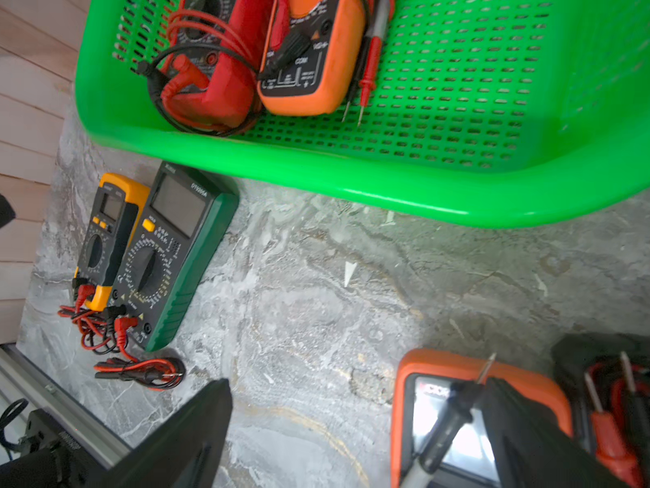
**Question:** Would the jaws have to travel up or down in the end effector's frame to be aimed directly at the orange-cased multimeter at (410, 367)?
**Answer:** down

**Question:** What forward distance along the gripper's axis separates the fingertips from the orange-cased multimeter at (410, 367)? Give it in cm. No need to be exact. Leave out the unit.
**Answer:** 4

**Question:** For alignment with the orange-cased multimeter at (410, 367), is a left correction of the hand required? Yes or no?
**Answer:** no

